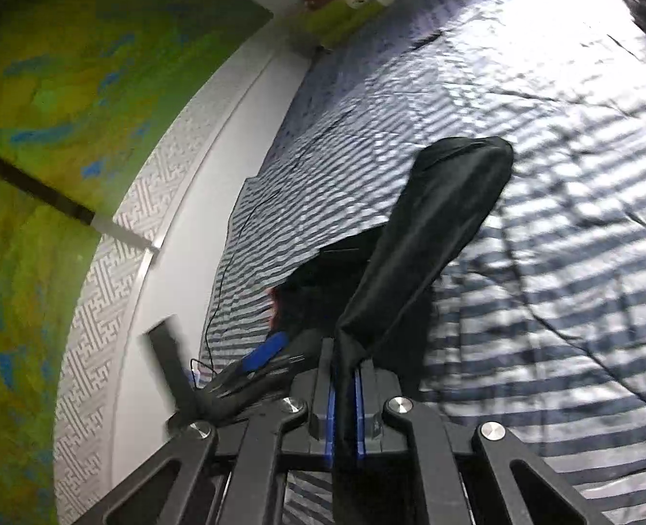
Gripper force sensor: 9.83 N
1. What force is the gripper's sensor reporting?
9.83 N
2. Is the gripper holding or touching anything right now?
Yes, it is holding a piece of black fabric.
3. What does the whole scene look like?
A wide-angle view shows a black gripper with dark fabric between its jaws, in front of a rumpled grey and white striped cloth. On the left there is a white surface with a patterned border, and beyond it a green and yellow area with blue patches.
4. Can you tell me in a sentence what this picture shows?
A black gripper holds up a piece of dark fabric over a grey and white striped cloth that looks like bedding.
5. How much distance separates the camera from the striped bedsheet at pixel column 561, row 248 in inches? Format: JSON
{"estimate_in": 5.9}
